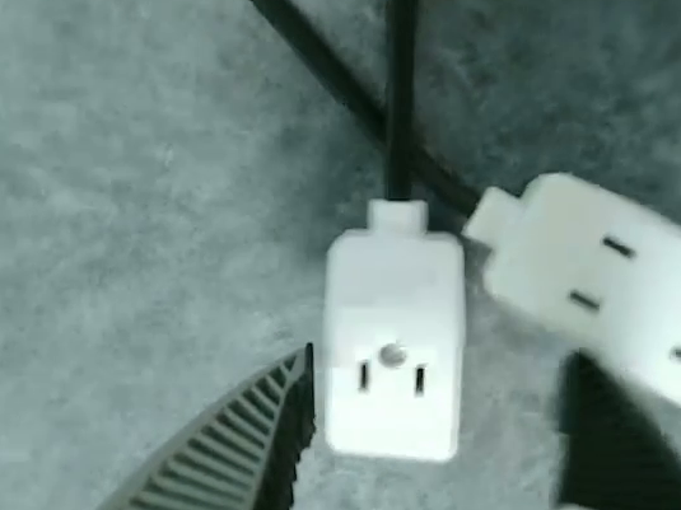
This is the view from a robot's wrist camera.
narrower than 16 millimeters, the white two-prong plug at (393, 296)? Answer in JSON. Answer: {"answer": false}
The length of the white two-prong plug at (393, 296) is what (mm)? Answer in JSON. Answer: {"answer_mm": 57}
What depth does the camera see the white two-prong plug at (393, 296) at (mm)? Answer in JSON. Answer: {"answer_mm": 120}
